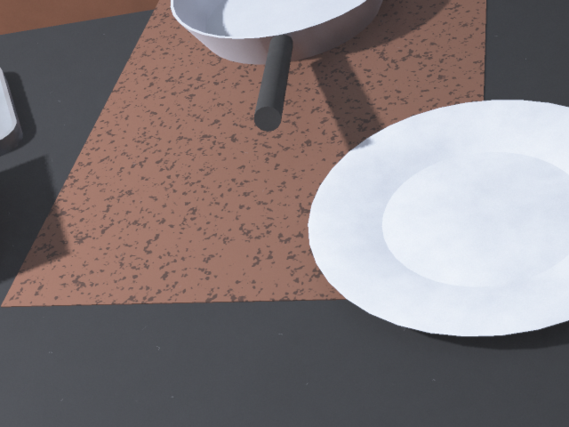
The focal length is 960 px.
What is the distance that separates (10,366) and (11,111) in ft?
1.12

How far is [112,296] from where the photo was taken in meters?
0.74

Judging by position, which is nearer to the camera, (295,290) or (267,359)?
(267,359)

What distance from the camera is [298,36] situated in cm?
90.4

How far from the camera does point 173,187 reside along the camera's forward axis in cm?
82.8

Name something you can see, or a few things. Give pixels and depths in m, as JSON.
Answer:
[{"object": "plate", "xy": [478, 218], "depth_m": 0.711}]

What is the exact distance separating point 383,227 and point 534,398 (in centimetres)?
18.8

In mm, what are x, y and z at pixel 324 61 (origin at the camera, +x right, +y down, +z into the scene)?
(38, -147, 930)

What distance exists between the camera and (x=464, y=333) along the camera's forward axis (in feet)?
2.02

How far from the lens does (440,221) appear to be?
71.7 cm

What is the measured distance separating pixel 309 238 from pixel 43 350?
21.6 cm

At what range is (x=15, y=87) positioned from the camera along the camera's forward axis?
1029 mm

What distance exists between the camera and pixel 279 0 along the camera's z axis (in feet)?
3.40

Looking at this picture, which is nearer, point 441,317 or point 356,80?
point 441,317

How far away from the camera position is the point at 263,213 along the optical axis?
2.541ft

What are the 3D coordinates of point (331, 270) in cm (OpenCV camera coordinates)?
(3.3, 4.1, 68.6)

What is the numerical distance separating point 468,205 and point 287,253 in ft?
0.46
